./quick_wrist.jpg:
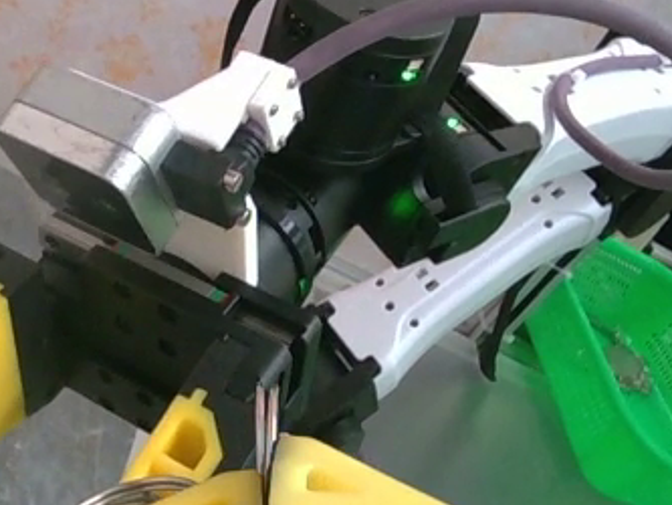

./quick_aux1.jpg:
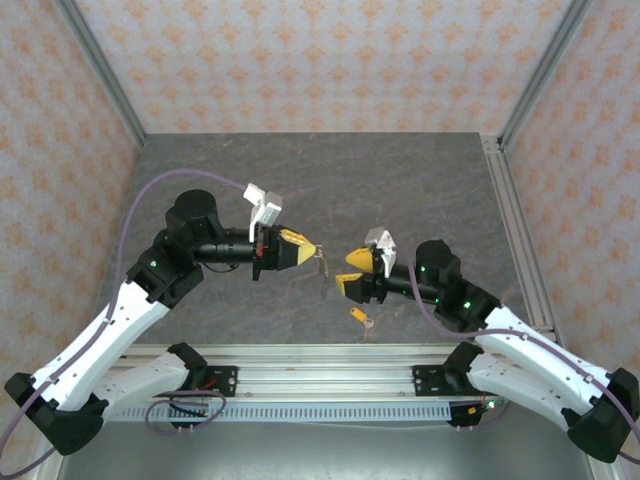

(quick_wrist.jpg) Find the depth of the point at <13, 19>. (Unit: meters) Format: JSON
{"value_m": 0.713}

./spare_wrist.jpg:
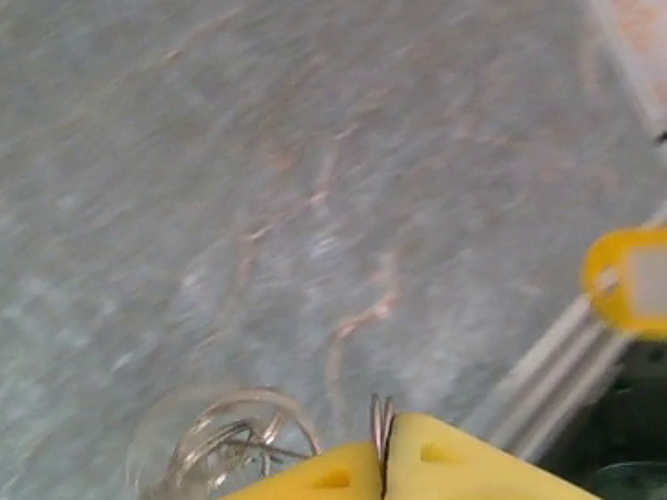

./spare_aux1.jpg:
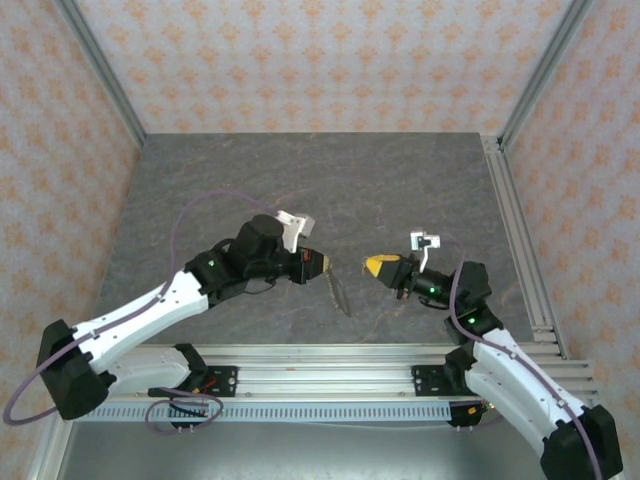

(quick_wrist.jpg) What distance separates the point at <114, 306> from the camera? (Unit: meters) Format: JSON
{"value_m": 0.236}

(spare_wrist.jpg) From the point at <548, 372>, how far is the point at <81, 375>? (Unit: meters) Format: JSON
{"value_m": 0.274}

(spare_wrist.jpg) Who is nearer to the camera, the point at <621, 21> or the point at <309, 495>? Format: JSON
{"value": "point at <309, 495>"}

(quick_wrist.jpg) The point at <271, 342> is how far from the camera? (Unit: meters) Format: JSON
{"value_m": 0.219}

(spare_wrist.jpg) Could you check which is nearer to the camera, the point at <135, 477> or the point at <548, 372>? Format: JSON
{"value": "point at <135, 477>"}

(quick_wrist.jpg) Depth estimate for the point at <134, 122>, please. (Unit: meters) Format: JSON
{"value_m": 0.178}

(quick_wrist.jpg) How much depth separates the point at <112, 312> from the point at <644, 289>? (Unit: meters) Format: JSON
{"value_m": 0.830}

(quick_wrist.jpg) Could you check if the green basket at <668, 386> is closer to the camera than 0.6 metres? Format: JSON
{"value": false}

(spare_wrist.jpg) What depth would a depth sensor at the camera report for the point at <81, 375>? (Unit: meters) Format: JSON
{"value_m": 0.285}

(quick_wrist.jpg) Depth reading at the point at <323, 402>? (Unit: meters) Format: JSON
{"value_m": 0.485}

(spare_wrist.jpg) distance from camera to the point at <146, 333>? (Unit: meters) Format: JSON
{"value_m": 0.302}

